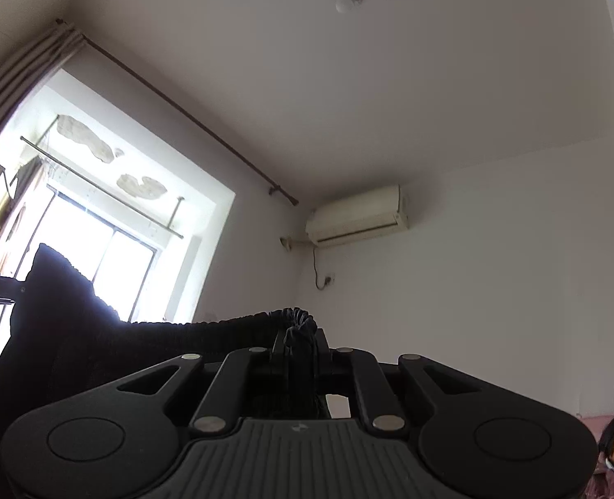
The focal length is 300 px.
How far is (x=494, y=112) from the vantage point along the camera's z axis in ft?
4.562

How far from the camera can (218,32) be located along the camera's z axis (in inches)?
49.73

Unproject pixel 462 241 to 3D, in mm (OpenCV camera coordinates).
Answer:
(917, -56, 1643)

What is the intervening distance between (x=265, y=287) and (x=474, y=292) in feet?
4.385

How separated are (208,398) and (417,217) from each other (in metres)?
2.032

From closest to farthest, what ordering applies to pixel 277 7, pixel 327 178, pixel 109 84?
pixel 277 7
pixel 109 84
pixel 327 178

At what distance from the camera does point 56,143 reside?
6.407ft

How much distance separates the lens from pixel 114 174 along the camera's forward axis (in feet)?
7.969

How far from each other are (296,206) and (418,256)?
1.076 meters

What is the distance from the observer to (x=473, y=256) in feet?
5.094

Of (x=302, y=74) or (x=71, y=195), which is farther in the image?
(x=71, y=195)

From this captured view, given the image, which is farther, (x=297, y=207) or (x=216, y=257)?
(x=297, y=207)

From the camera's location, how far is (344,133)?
1800 millimetres

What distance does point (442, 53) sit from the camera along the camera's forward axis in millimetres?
1188

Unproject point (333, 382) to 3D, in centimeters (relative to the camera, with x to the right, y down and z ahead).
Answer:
(0.8, 4.1, 8.9)

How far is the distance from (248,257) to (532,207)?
1827mm

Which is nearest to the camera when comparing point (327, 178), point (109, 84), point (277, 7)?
point (277, 7)

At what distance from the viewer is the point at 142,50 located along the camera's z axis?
1339mm

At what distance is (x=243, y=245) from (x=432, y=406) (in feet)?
6.549

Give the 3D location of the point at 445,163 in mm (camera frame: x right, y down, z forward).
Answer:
(915, -578, 1829)

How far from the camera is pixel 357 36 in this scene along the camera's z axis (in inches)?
48.37

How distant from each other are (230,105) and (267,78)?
321 mm

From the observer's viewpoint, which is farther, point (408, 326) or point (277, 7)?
point (408, 326)
